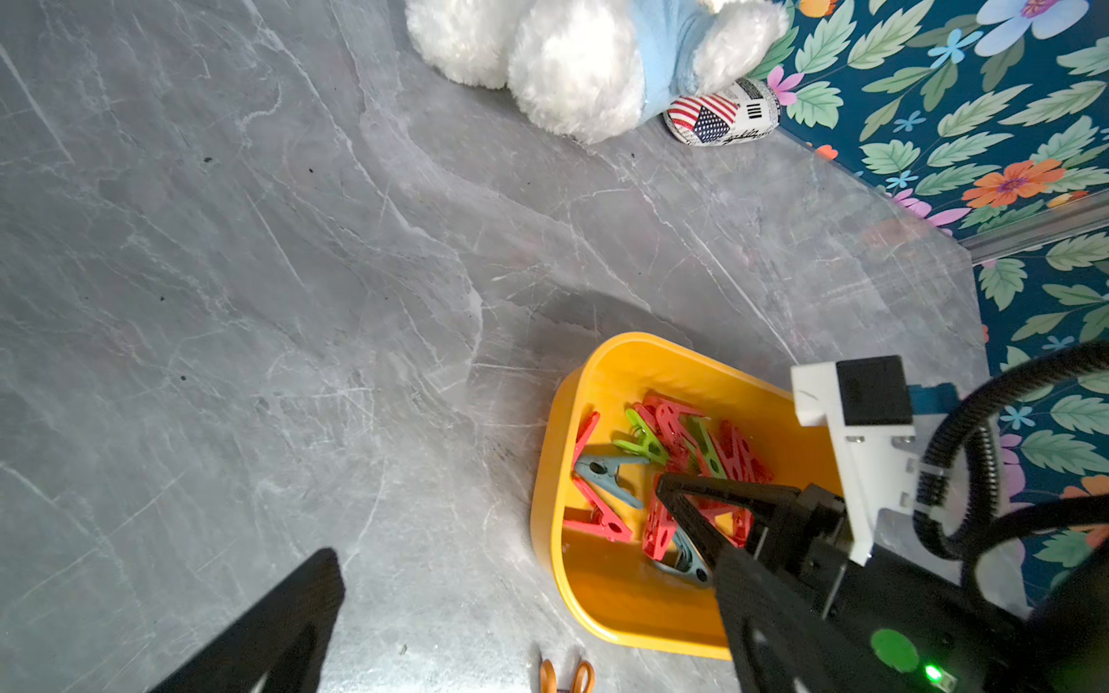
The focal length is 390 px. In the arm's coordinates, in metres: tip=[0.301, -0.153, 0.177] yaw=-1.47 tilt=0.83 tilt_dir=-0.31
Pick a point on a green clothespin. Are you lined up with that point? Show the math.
Green clothespin: pixel (648, 449)
Where the gripper would land if it went straight down: (431, 506)
Error right in the picture ≈ 0.156 m
Error up in the picture ≈ 0.034 m
Picture right, in the arm's axes = (cos(yaw), sin(yaw)) = (cos(-1.47), sin(-1.47)) = (0.101, -0.995)
Picture up, in the arm's axes = (-sin(yaw), cos(yaw)) = (0.995, 0.101)
Move = error right × picture right + error up × picture up = 0.156 × (0.101, -0.995) + 0.034 × (0.995, 0.101) = (0.050, -0.152) m
New position = tip + move = (0.301, -0.153) + (0.050, -0.152) = (0.351, -0.305) m
Length of the move = √(0.050² + (-0.152)²) = 0.160 m
Lined up (within 0.02 m)? 0.160 ≥ 0.02, so no
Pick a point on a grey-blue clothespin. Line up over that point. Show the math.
Grey-blue clothespin: pixel (598, 468)
Where the gripper would land if it went straight down: (431, 506)
Error right in the picture ≈ 0.113 m
Error up in the picture ≈ 0.022 m
Picture right, in the arm's axes = (cos(yaw), sin(yaw)) = (cos(-1.47), sin(-1.47)) = (0.101, -0.995)
Picture up, in the arm's axes = (-sin(yaw), cos(yaw)) = (0.995, 0.101)
Move = error right × picture right + error up × picture up = 0.113 × (0.101, -0.995) + 0.022 × (0.995, 0.101) = (0.033, -0.110) m
New position = tip + move = (0.301, -0.153) + (0.033, -0.110) = (0.334, -0.263) m
Length of the move = √(0.033² + (-0.110)²) = 0.115 m
Lined up already (within 0.02 m)? 0.115 ≥ 0.02, so no
